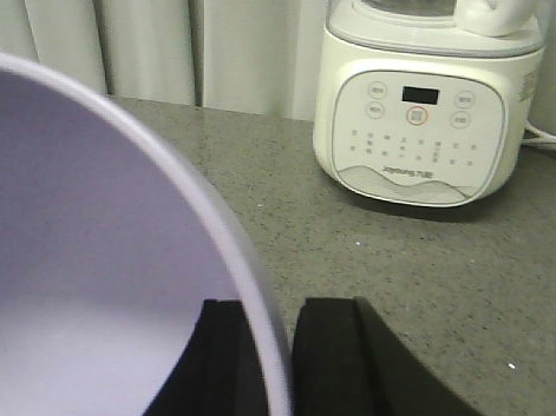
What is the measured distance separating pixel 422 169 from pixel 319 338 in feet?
1.495

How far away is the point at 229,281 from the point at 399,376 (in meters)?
0.059

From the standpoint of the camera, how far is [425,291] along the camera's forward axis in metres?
0.488

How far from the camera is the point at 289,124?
2.423 feet

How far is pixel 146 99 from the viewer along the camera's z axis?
0.803m

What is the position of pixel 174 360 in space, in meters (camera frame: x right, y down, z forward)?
(-0.027, 0.039, 0.154)

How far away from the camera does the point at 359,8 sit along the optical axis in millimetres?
542

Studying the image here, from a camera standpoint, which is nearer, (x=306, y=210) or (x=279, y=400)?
(x=279, y=400)

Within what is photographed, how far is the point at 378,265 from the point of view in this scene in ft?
1.688

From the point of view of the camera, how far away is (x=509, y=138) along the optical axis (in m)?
0.515

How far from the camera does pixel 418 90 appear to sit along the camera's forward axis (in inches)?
19.48

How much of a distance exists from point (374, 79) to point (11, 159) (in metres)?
0.403

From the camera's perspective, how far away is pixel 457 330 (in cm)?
45.3

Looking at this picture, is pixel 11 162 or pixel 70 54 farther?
pixel 70 54

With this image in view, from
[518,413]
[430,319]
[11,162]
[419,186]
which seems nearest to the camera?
[11,162]

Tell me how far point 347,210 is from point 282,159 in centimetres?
12.0

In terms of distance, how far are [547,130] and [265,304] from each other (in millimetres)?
678

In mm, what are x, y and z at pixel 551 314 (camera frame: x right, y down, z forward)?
(217, 84, 468)

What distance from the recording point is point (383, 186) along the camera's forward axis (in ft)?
1.815

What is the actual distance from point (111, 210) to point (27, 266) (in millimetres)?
34

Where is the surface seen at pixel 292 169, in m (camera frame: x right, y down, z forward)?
(0.016, -0.044, 0.650)

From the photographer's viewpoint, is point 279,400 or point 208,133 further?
point 208,133

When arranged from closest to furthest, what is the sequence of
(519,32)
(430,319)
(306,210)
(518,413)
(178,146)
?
(518,413)
(430,319)
(519,32)
(306,210)
(178,146)
